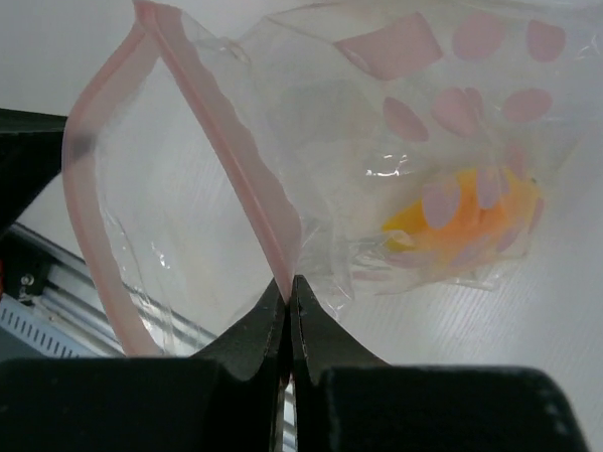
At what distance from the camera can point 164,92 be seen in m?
0.41

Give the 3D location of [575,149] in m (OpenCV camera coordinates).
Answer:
(0.225, -0.063, 0.322)

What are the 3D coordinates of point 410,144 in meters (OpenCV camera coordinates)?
(0.096, -0.072, 0.349)

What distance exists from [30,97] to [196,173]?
0.24 m

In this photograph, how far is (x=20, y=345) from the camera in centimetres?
49.0

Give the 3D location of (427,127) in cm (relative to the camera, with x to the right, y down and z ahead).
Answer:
(11.0, -8.6, 34.5)

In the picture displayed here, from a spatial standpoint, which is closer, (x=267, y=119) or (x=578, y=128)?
(x=578, y=128)

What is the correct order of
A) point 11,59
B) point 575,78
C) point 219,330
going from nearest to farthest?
point 575,78
point 219,330
point 11,59

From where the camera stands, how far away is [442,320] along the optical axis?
0.36 meters

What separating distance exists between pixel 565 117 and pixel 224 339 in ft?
1.15

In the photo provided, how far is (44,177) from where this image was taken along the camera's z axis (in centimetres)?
19.5

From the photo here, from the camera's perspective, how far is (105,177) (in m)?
0.44

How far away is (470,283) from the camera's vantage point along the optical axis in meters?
0.35

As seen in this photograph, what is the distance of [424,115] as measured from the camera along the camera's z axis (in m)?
0.34

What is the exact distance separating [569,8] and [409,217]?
21.0 cm

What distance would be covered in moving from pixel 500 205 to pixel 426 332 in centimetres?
13.1

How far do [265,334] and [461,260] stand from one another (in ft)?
0.96

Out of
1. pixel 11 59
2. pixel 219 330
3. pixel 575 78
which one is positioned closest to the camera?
pixel 575 78

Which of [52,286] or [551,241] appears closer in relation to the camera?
[551,241]

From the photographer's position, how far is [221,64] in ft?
1.29

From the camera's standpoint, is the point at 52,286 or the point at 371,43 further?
the point at 52,286

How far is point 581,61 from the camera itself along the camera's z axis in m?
0.32

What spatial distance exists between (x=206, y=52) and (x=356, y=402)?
424 millimetres
